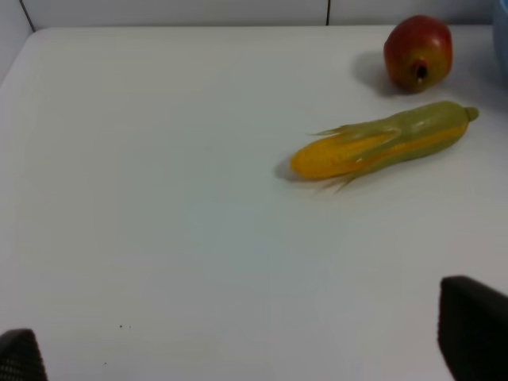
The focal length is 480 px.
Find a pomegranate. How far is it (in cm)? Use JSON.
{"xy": [418, 53], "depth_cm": 46.8}
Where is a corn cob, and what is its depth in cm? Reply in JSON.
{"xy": [380, 150], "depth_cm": 41.8}
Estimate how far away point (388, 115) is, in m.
0.496
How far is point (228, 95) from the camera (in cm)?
52.3
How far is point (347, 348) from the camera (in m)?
0.337
